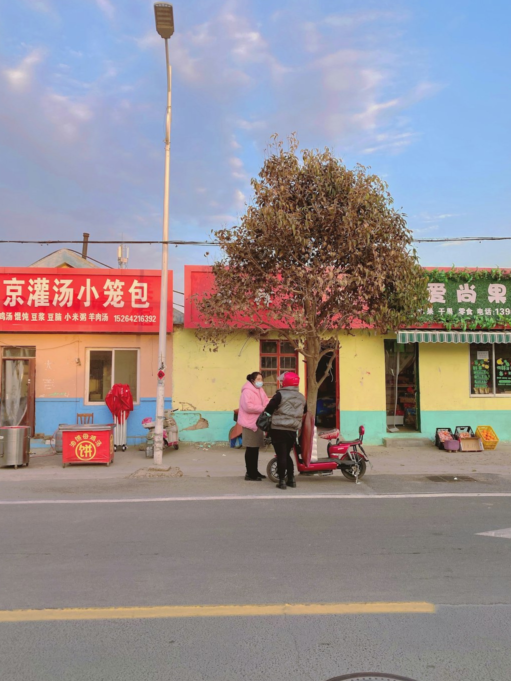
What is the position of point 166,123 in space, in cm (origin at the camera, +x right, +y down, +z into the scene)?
(-188, -459, 1108)

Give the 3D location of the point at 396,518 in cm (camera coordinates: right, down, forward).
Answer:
(176, 222, 650)

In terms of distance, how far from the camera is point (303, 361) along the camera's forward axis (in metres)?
13.7

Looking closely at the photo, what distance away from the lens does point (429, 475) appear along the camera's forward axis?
31.8ft

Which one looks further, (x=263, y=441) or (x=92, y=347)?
(x=92, y=347)

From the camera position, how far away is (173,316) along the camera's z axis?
13561mm

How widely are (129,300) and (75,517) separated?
24.0 feet

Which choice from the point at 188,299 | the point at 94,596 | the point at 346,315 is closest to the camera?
the point at 94,596

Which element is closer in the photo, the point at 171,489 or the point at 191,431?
the point at 171,489

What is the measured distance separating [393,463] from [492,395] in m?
4.72

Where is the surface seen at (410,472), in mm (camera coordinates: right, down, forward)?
(2979, 2537, 10041)

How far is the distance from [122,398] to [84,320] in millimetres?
2171

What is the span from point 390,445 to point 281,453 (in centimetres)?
586

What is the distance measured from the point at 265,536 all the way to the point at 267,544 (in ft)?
0.90

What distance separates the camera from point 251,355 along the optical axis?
44.5 feet

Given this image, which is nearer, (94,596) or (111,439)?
(94,596)

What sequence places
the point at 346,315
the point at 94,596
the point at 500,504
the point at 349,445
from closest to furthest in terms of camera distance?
the point at 94,596, the point at 500,504, the point at 349,445, the point at 346,315

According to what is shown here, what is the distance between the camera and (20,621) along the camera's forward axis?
145 inches

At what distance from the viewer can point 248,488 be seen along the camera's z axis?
8.36 meters

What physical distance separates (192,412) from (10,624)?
31.6 ft

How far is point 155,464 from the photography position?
10128 millimetres

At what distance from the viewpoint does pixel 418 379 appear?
13.9 m

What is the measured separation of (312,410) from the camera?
10040 mm
